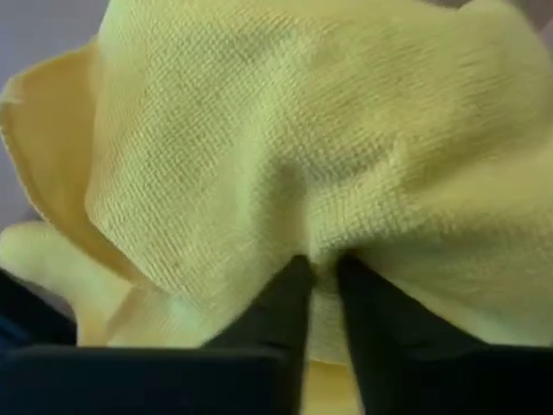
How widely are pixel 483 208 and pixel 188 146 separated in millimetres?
81

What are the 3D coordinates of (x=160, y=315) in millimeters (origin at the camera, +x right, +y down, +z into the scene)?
(-44, 41, 145)

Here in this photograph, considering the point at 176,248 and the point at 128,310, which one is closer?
the point at 176,248

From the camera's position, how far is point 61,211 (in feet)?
0.433

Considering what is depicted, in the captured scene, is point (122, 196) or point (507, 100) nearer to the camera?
point (507, 100)

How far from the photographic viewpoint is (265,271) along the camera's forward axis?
0.110m

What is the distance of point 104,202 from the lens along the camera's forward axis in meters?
0.123

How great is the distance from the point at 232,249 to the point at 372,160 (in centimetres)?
4.8

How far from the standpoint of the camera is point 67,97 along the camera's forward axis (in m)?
0.130

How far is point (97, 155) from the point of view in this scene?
12.7 cm

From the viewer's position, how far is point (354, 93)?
9.2 cm

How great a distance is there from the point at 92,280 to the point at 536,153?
182mm

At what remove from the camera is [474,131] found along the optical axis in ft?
0.289

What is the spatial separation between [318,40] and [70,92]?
89mm

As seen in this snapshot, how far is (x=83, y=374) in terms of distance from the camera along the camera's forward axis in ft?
0.116

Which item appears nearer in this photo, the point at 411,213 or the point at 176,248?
the point at 411,213

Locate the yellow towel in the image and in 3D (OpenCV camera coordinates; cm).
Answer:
(320, 256), at (1.2, 1.3, 10.0)

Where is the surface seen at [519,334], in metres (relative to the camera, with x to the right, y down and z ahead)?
(0.068, 0.036, 0.101)
